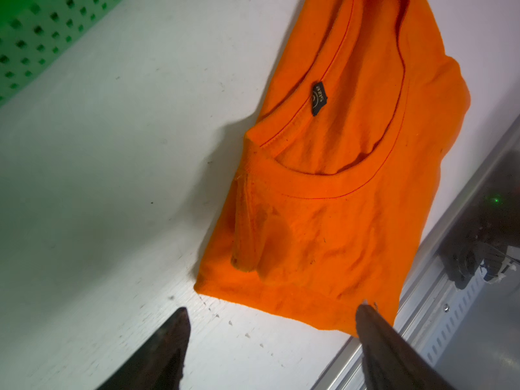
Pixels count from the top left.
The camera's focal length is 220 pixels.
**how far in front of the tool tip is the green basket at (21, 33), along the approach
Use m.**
0.04

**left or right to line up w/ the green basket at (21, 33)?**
left

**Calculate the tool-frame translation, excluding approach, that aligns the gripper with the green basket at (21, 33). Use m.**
left 0.10; up 0.10

